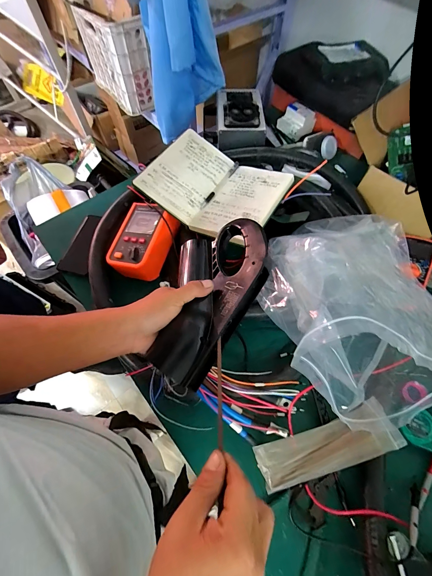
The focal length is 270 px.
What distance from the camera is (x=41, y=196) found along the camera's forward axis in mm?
1031

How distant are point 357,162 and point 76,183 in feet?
3.478

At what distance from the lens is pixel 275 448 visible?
1.366ft

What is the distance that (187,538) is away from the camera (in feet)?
0.643

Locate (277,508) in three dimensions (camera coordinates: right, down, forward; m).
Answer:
(0.094, 0.334, 0.401)

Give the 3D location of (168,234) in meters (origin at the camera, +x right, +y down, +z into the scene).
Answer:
(-0.100, -0.112, 0.557)

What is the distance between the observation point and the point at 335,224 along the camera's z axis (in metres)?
0.519

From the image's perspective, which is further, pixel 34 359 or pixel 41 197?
pixel 41 197

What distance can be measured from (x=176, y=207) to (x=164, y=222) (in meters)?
0.039

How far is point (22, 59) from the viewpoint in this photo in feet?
6.491

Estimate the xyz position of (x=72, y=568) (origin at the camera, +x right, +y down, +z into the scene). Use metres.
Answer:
(-0.109, 0.214, 0.203)

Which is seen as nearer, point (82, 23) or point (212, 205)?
point (212, 205)

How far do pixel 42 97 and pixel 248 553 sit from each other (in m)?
2.855

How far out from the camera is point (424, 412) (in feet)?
1.439

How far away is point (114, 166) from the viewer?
1272 mm

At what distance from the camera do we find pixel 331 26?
82.9cm

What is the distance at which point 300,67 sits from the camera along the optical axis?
835 mm

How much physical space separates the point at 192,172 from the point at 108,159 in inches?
33.44

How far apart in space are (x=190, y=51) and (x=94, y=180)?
70.4 centimetres

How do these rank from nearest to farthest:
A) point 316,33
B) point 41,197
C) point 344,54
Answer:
point 344,54, point 316,33, point 41,197

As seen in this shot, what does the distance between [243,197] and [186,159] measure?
0.156 metres

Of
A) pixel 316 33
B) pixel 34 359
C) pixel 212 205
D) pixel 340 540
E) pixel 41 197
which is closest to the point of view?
pixel 34 359

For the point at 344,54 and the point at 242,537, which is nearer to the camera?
the point at 242,537
